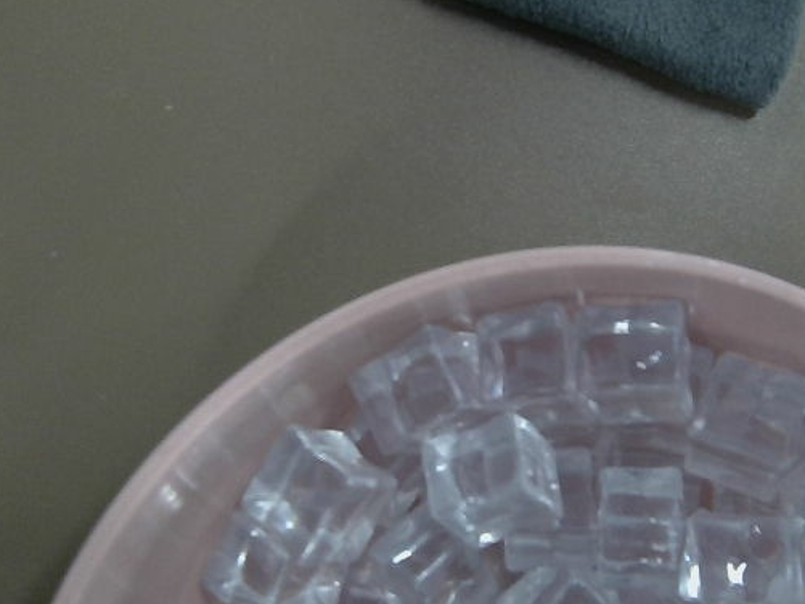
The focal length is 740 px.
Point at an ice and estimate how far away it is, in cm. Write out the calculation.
Position in the image: (489, 469)
Endpoints: (428, 495), (553, 464)
Span in the image = √((553 − 428)² + (495 − 464)²) = 129 px
Real span ≈ 2.9 cm
Distance = focal length × real span ÷ span in the image = 740 × 2.9 ÷ 129 = 16.6 cm
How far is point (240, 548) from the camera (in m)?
0.166
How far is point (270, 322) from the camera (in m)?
0.222
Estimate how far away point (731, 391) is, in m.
0.168
